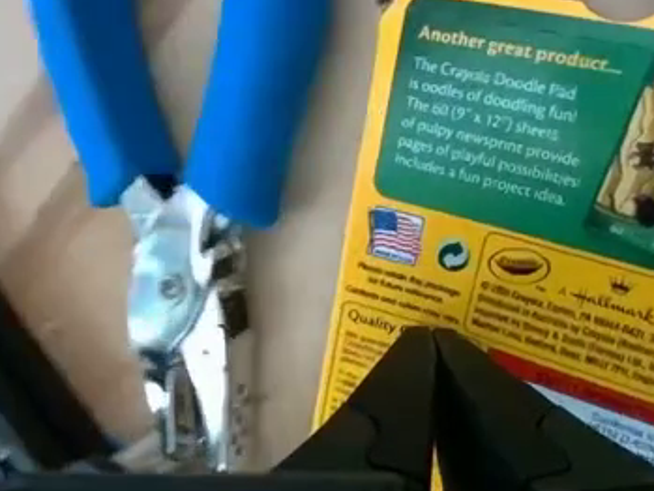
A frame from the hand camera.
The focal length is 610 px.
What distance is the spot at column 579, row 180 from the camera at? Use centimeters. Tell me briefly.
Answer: It's about 8.8 cm away.
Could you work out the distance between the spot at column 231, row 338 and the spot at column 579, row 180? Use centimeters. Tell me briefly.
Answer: They're about 7.3 cm apart.
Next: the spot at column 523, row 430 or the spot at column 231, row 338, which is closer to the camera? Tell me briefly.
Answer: The spot at column 523, row 430 is nearer.
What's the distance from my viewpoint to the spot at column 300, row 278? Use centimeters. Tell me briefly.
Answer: It's about 12.7 cm away.
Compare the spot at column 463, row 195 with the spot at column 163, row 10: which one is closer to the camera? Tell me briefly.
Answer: The spot at column 463, row 195 is closest.
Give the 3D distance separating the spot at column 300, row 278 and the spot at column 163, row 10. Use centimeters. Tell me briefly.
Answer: It comes to 6.2 cm.
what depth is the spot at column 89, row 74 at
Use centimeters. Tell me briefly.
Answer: I'd say 11.4 cm.
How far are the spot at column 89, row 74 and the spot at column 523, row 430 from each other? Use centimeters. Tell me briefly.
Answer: They're about 9.6 cm apart.
